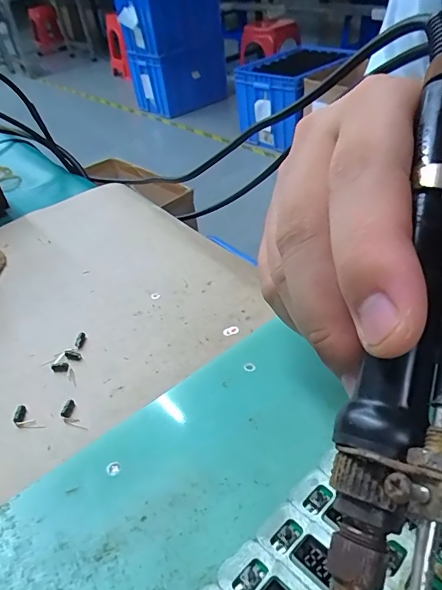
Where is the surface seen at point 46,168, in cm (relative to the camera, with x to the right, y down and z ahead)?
(-19.7, -14.2, 49.3)

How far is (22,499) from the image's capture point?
143mm

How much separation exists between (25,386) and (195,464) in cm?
12.9

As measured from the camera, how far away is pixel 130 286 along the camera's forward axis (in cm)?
29.6

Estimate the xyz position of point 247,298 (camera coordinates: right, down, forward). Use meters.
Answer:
(0.016, 0.002, 0.272)

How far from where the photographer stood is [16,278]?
12.53 inches

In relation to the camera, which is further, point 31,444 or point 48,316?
point 48,316

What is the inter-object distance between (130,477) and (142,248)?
8.01 inches

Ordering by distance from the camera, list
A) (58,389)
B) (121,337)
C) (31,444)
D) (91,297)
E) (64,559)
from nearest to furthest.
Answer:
(64,559) < (31,444) < (58,389) < (121,337) < (91,297)

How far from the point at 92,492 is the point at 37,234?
0.27 m

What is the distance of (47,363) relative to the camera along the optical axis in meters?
0.25

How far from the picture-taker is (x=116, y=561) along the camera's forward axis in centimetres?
12.7

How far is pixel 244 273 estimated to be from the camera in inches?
11.48

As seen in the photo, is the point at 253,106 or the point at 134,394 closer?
the point at 134,394

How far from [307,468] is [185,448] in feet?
0.14

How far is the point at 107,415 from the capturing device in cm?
21.7

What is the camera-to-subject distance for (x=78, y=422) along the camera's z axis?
214 millimetres

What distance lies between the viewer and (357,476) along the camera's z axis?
9.7 cm

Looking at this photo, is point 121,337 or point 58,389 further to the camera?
point 121,337

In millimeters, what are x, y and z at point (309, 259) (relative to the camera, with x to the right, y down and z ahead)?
(25, -10, 124)

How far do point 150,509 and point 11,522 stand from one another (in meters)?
0.04

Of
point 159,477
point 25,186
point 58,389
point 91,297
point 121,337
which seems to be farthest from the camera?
point 25,186

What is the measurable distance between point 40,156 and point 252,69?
198.2cm
